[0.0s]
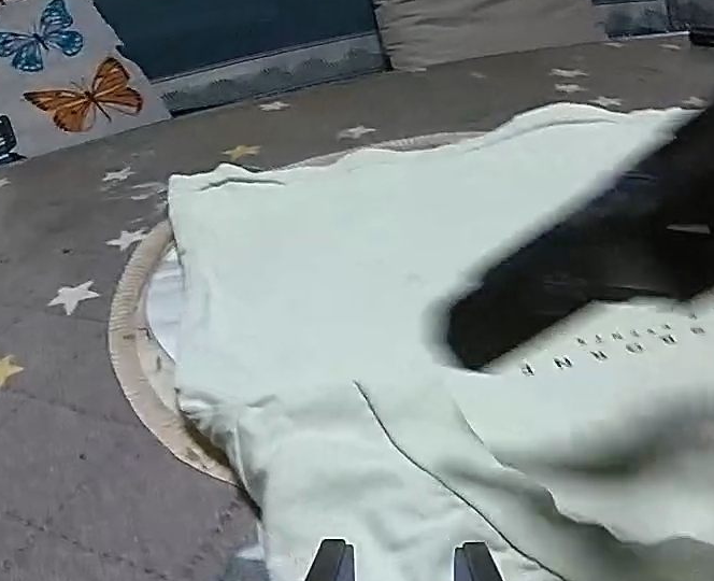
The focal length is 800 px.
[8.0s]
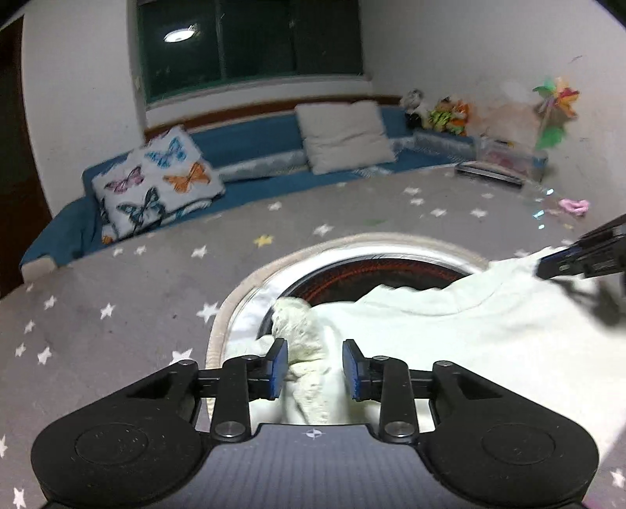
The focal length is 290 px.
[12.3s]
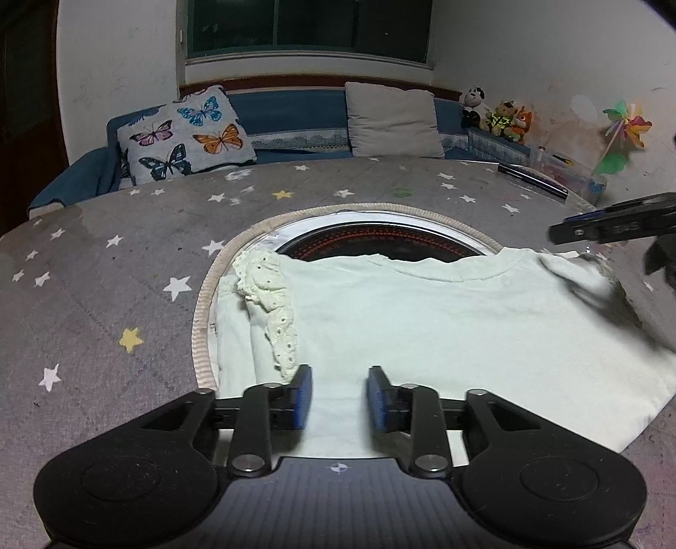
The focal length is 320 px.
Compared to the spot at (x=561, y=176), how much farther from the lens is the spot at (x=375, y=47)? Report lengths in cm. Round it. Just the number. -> 86
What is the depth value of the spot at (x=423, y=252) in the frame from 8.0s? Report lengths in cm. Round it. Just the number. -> 30
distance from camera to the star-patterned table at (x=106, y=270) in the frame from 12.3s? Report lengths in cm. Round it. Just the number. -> 24
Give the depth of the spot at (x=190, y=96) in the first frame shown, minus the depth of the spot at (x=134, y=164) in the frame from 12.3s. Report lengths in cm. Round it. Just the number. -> 76
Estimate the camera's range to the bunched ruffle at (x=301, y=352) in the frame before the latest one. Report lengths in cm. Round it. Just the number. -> 17
